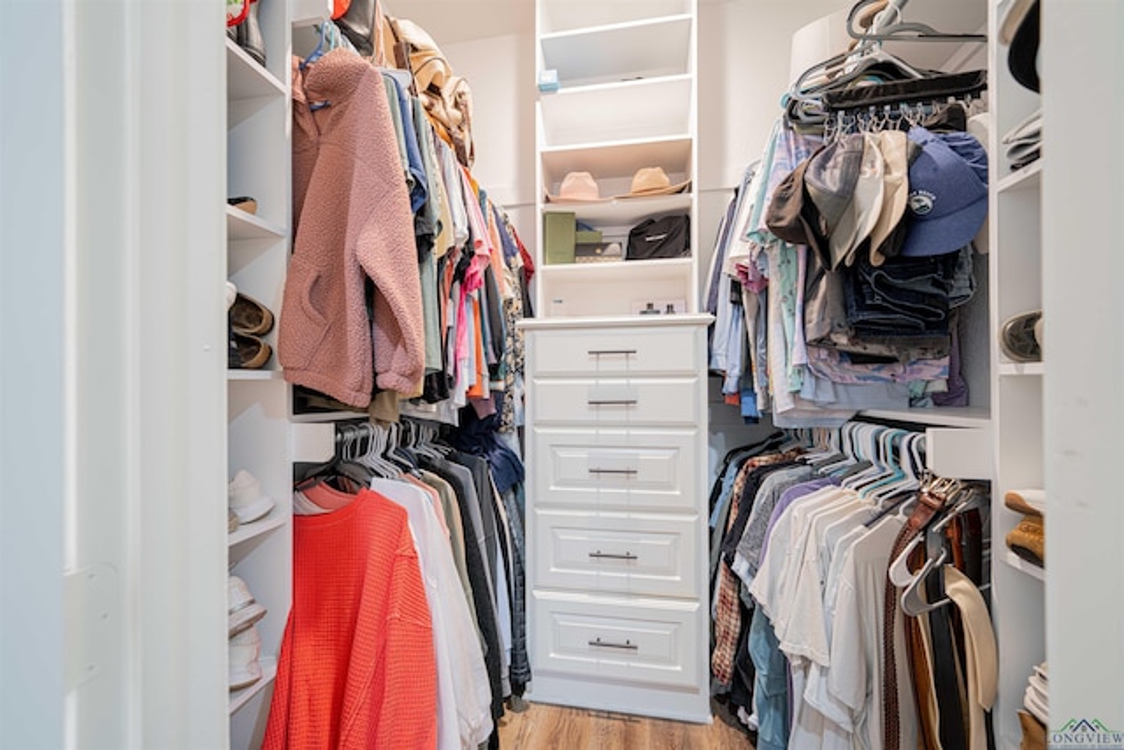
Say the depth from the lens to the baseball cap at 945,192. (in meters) Estimated at 1.018 m.
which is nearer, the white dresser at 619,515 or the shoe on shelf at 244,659 The shoe on shelf sits closer.
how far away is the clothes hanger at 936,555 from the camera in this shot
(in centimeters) Roughly 94.0 cm from the viewpoint.
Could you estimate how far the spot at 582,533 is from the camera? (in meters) The camera is 1.593 m from the spot at 582,533.
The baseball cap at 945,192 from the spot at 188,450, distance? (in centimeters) My estimate is 120.0 cm.
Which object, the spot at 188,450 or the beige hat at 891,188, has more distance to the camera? the beige hat at 891,188
